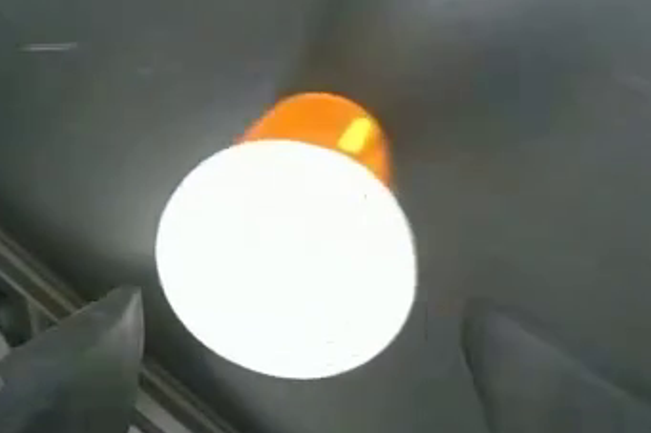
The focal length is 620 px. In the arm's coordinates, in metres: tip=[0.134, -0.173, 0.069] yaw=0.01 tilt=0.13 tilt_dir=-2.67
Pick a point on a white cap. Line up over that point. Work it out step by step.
White cap: pixel (289, 256)
Spot straight below the gripper: (308, 288)
Error right in the image ≈ -0.004 m
Error up in the image ≈ 0.006 m
Image right, in the arm's axes = (cos(yaw), sin(yaw)) = (cos(0.01), sin(0.01)) = (1.000, 0.010)
Image up, in the arm's axes = (-sin(yaw), cos(yaw)) = (-0.010, 1.000)
Move = error right · image right + error up · image up = -0.004 · (1.000, 0.010) + 0.006 · (-0.010, 1.000) = (-0.004, 0.006) m
Target = tip + move = (0.134, -0.173) + (-0.004, 0.006) = (0.130, -0.167) m
Distance to move = √((-0.004)² + 0.006²) = 0.007 m
Already lined up (within 0.02 m)? 0.007 < 0.02, so yes
